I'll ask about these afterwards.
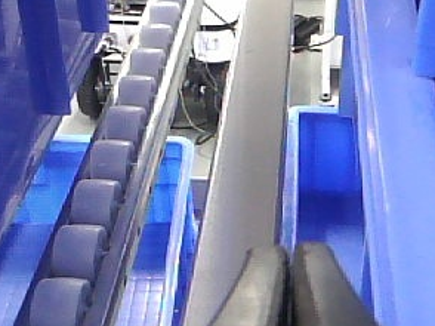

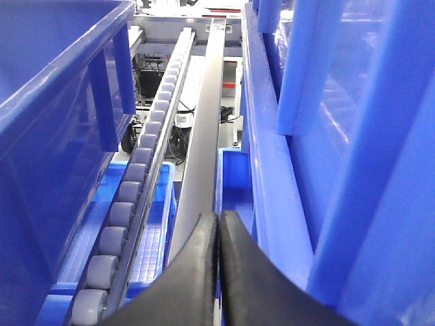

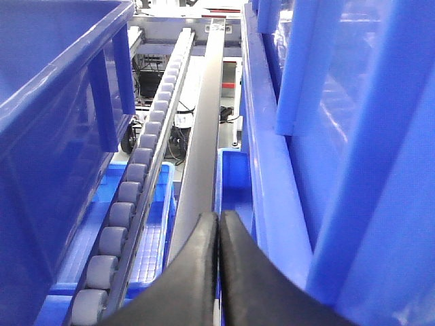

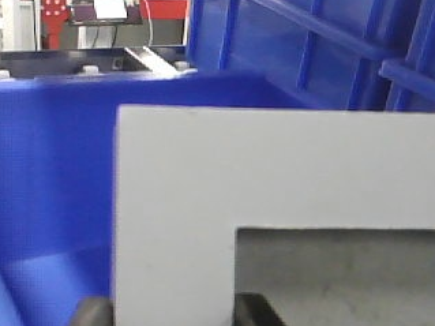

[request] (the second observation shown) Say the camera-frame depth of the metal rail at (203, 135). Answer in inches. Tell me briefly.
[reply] I'd estimate 21.9 inches.
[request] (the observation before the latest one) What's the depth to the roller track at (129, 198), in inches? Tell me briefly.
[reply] It's roughly 15.2 inches from the lens.
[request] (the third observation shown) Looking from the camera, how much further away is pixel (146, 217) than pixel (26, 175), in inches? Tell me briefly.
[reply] 7.0 inches farther.
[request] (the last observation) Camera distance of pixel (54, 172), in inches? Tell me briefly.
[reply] 22.3 inches, roughly.
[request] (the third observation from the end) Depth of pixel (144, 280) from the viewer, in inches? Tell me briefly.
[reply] It's about 33.2 inches away.
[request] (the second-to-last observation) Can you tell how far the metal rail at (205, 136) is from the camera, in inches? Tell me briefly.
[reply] The camera is 19.7 inches from the metal rail at (205, 136).
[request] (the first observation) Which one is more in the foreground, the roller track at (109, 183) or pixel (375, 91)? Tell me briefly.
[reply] Pixel (375, 91) is closer to the camera.
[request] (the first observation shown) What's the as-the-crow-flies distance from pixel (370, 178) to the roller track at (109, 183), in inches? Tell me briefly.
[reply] That's roughly 9.4 inches.
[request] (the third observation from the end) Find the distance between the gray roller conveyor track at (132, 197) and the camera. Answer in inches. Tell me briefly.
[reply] About 15.5 inches from the camera.
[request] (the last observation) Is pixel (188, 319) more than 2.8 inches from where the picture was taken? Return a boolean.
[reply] true
